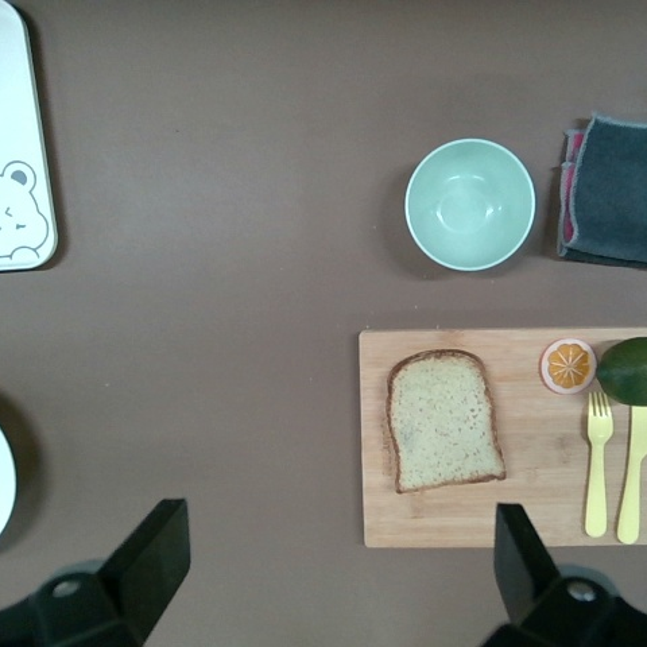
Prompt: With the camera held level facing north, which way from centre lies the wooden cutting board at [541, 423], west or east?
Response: East.

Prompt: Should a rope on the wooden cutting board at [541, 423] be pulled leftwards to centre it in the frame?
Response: Yes.

